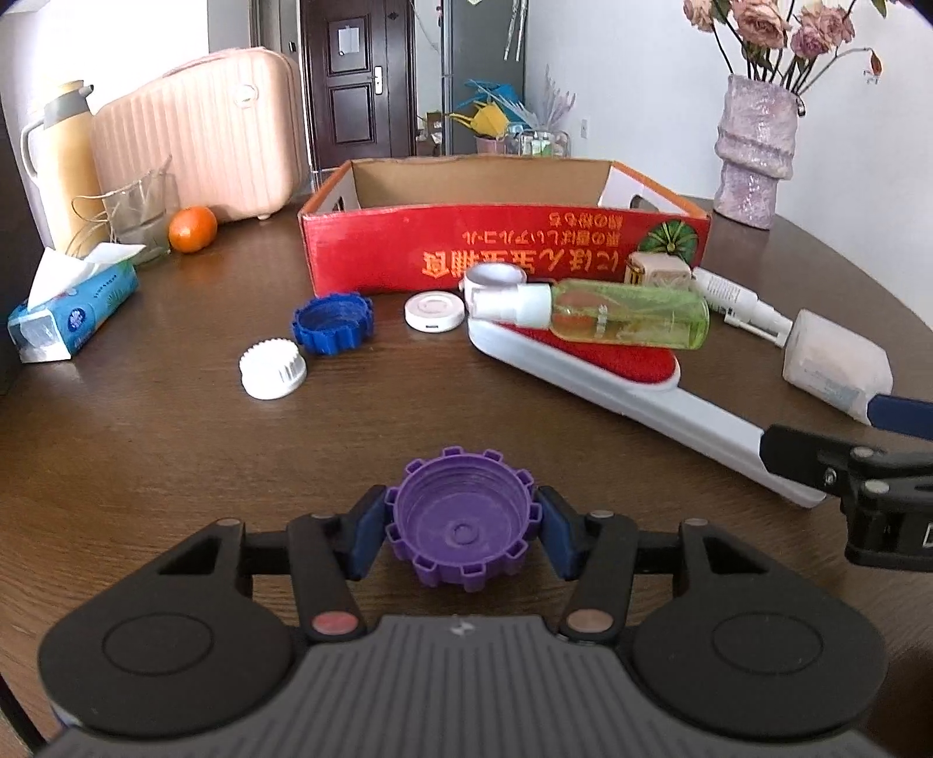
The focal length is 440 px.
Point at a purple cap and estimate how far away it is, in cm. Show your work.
Pixel: (465, 516)
Opposite edges: (389, 511), (538, 526)
Size in pixels = √((538 − 389)² + (526 − 511)²) = 150 px
Actual size ≈ 4.7 cm
Distance from the camera = focal length × actual size / size in pixels = 440 × 4.7 / 150 = 13.8 cm
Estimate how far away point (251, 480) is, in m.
0.195
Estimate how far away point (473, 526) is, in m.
0.143
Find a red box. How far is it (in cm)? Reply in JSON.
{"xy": [390, 224], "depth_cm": 29.3}
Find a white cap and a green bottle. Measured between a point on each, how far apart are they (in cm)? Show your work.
White cap: at (523, 304), depth ≈ 21.6 cm
Green bottle: at (578, 309), depth ≈ 21.1 cm
Difference in the image plane ≈ 2.7 cm
Depth difference = 21.6 − 21.1 = 0.5 cm
Total distance = √(difference in the image plane² + depth difference²) = √(2.7² + 0.5²) = 2.7 cm
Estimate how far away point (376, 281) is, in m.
0.325
